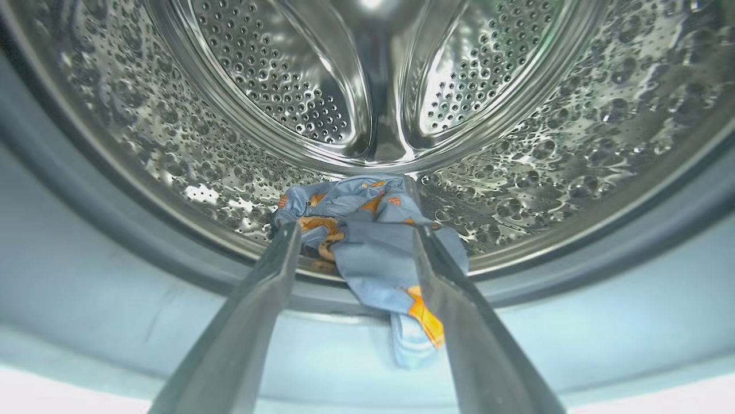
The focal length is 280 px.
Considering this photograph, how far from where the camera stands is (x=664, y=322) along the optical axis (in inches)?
4.85

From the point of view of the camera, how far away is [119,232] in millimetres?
132

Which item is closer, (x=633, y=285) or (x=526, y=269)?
(x=633, y=285)

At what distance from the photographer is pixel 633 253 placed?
14.6cm

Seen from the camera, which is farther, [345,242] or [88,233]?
[345,242]

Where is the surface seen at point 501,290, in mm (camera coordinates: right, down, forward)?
(91, 59, 186)

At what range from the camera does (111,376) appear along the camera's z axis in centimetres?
11.4

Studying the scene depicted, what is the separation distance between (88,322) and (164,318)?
0.105 feet

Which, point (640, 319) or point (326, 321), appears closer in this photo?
point (640, 319)

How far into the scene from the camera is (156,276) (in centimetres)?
14.2

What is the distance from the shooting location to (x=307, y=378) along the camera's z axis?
0.527 ft

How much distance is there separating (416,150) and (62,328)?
1.300ft

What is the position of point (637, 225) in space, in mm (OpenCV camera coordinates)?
(150, 13, 148)

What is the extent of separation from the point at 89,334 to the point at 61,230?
0.044m

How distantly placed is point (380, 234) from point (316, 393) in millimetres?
99

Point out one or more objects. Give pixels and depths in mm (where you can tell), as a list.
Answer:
- blue garment [374,259]: 176 mm
- washing machine drum [287,87]

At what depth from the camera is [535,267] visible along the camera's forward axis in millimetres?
181

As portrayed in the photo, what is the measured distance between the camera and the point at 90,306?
4.35 inches
